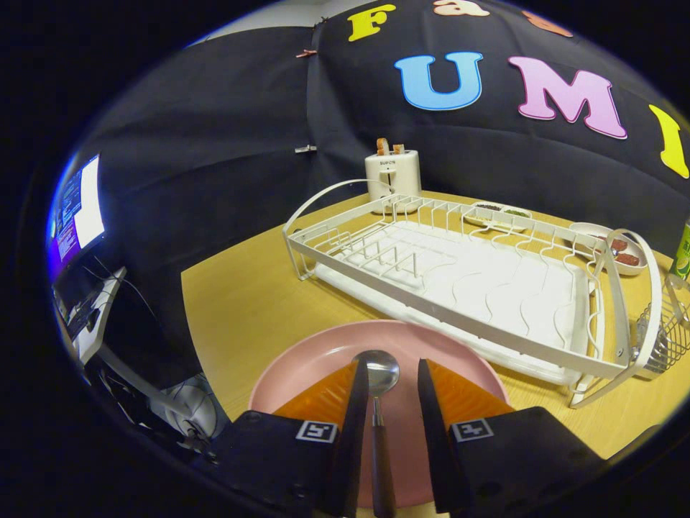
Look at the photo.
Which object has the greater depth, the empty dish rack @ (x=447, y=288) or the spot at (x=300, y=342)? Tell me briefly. The more distant is the empty dish rack @ (x=447, y=288).
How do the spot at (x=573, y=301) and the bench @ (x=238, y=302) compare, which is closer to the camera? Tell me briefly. I'd say the spot at (x=573, y=301).
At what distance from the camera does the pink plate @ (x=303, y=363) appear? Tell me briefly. Its depth is about 215 millimeters.
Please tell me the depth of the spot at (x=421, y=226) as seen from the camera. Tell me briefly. Somewhere near 459 millimeters.
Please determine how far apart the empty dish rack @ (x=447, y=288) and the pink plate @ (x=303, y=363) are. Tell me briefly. My estimate is 202 millimeters.
